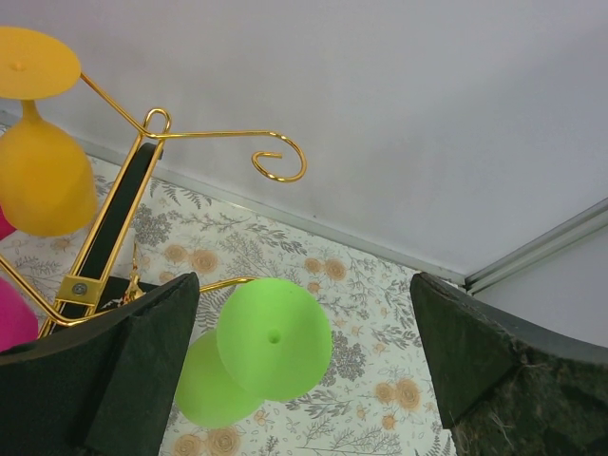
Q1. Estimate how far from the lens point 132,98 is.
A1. 50.3 cm.

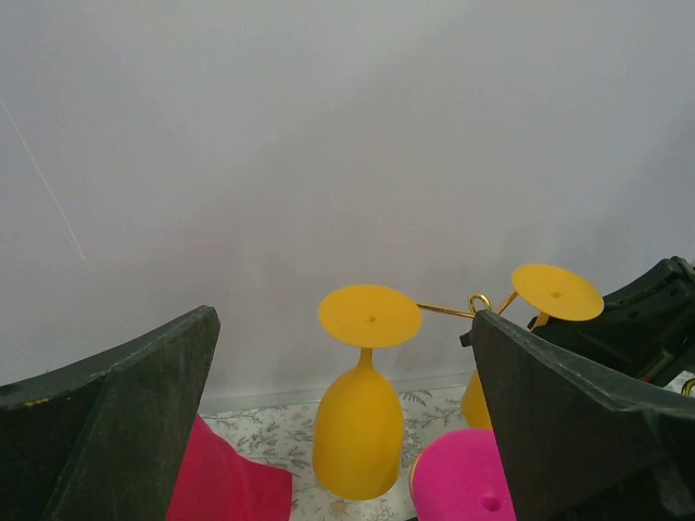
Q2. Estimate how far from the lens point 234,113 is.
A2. 40.2 cm.

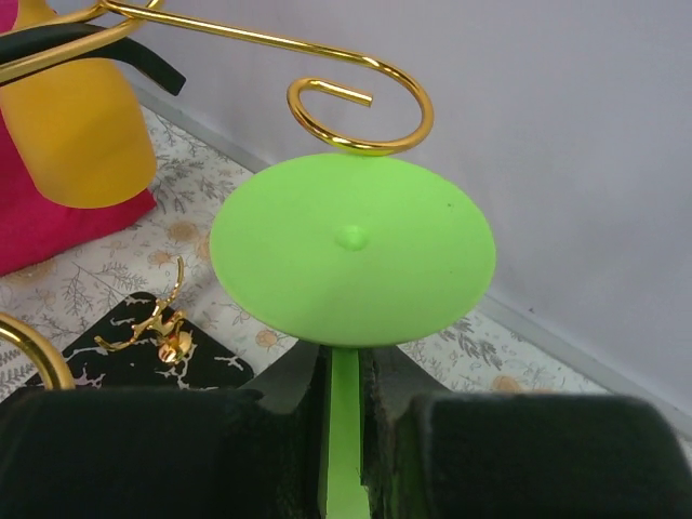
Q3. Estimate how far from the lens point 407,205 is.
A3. 12.1 cm.

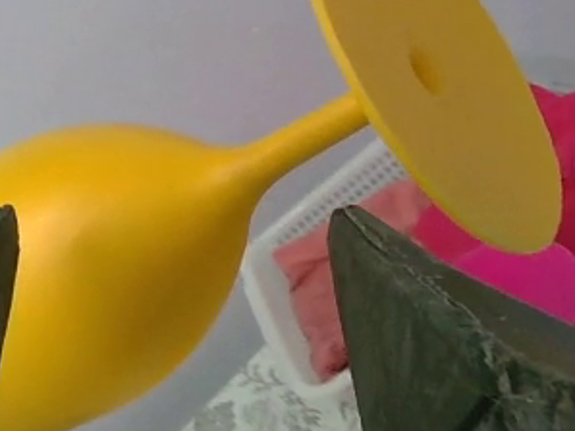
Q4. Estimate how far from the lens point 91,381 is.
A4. 18.8 cm.

